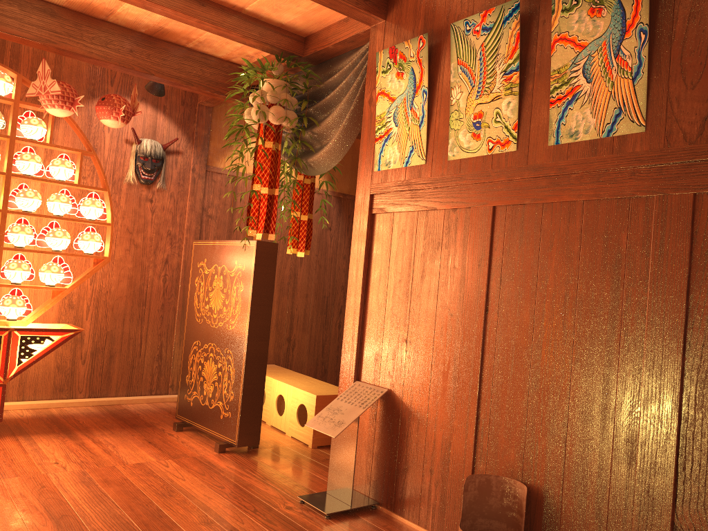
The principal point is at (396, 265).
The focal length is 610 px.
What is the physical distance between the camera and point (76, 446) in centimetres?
343

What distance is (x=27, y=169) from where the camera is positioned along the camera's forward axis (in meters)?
3.69

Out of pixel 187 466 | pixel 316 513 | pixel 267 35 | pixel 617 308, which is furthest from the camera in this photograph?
pixel 267 35

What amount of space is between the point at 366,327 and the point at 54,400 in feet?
8.79

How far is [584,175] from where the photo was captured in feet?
7.17

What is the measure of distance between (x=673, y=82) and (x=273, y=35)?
8.05ft

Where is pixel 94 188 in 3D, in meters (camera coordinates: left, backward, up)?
(1.95, -3.93, 0.50)

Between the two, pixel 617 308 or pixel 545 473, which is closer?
pixel 617 308

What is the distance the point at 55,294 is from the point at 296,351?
2.28 metres

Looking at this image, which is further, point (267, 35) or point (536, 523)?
point (267, 35)

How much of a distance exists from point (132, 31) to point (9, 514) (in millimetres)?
2865

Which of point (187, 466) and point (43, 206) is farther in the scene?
point (43, 206)

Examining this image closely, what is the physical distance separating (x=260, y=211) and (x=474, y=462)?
203 centimetres

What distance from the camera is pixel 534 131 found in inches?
92.7

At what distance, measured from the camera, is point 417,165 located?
2.86 metres

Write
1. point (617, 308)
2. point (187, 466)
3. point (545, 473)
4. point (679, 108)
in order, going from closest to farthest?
point (679, 108), point (617, 308), point (545, 473), point (187, 466)

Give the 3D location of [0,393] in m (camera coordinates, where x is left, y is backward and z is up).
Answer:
(2.28, -3.52, -0.74)

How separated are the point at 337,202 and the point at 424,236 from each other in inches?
127

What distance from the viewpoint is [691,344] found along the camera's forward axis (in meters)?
1.86

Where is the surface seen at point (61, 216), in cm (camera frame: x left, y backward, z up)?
(211, -385, 31)

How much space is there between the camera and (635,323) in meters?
2.00

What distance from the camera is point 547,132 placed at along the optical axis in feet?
7.57

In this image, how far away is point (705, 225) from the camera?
1.86 meters
